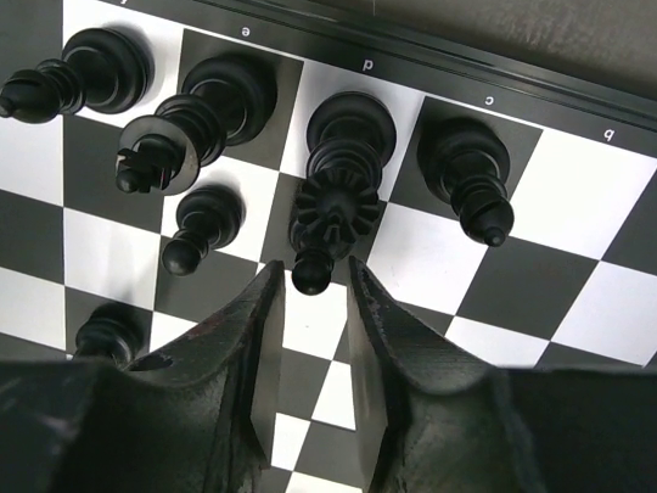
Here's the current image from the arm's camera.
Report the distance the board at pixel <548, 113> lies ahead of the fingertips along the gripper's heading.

Roughly 2.5cm.

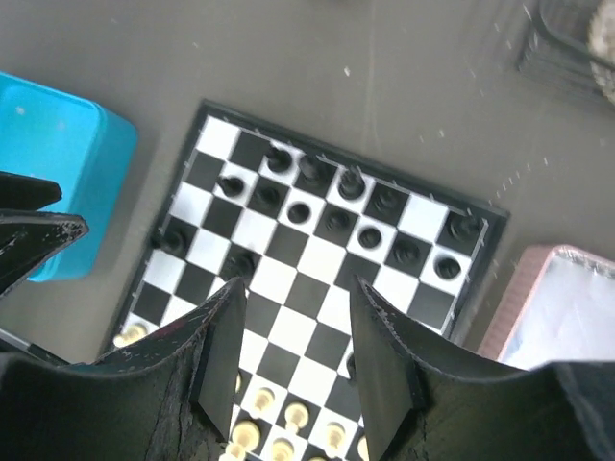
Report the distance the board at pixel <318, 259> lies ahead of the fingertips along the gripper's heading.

Roughly 12.9cm.

